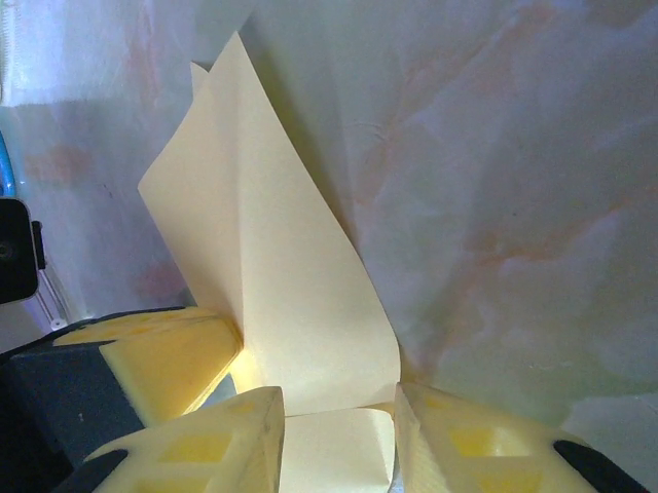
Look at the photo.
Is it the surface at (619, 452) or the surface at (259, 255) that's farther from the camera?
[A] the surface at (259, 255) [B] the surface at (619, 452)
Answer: [A]
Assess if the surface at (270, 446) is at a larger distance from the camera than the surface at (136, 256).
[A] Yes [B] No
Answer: [B]
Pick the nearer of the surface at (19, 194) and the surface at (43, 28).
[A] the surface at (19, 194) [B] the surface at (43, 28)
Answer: [B]
